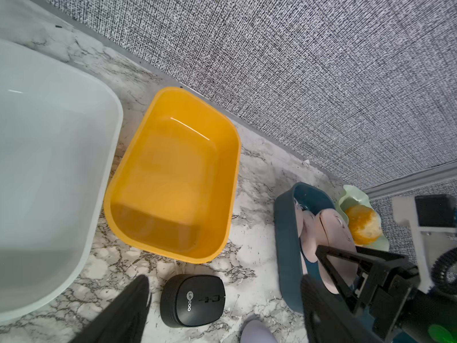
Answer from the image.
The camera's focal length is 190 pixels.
lateral move to align with the white box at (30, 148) (cm; count right as positive):
-23.2
end effector approach offset of the white box (cm):
15.8
